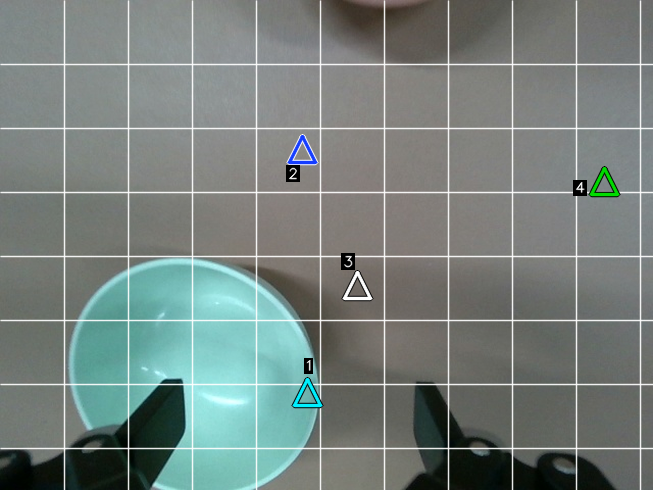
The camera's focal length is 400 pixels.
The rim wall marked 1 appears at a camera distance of 22 centimetres.
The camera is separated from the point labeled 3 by 24 centimetres.
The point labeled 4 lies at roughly 22 centimetres from the camera.
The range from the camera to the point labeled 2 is 23 centimetres.
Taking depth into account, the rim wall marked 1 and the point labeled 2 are 14 centimetres apart.
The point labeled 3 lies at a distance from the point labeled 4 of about 15 centimetres.
